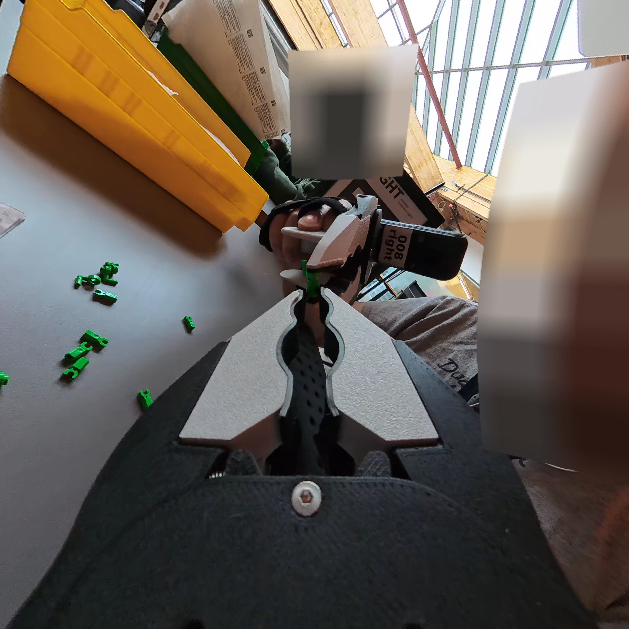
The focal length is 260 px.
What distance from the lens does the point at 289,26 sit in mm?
4759

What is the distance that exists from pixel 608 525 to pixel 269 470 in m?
0.303

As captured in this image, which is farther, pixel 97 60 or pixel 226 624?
pixel 97 60

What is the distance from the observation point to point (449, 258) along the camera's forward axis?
0.798ft

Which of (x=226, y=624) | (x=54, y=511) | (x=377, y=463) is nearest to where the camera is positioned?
(x=226, y=624)

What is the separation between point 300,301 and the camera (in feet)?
0.395

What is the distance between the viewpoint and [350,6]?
4288mm

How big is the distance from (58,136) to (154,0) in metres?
0.809

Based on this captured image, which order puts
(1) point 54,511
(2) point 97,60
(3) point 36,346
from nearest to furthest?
(1) point 54,511
(3) point 36,346
(2) point 97,60

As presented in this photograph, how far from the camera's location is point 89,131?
0.309 meters

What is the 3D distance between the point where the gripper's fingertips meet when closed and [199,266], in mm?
234

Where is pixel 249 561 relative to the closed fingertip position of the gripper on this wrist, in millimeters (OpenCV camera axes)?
(-10, 54, -110)

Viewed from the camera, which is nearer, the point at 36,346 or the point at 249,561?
the point at 249,561

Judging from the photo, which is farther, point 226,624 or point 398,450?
point 398,450

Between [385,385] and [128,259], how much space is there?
26.3 centimetres

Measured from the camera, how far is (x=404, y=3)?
450.5 centimetres

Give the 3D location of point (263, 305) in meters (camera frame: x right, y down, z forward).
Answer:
(-0.079, -0.014, 0.407)

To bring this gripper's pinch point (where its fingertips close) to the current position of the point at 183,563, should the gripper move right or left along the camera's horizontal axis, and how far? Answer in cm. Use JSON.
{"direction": "left", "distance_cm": 2.0}

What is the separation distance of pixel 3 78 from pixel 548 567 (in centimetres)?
48.7

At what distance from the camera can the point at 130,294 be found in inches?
8.74

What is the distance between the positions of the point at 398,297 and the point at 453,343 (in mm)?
1536

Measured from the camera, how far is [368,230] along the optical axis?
0.720 ft

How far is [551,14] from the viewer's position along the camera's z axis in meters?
3.890

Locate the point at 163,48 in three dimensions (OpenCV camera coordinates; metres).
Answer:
(-0.309, -0.546, 0.541)

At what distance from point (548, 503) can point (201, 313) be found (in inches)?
15.39

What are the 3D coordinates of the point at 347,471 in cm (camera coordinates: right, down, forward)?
(3.4, 16.3, 27.3)

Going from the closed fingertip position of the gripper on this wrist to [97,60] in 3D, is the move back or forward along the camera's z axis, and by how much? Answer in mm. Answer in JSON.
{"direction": "forward", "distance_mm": 115}
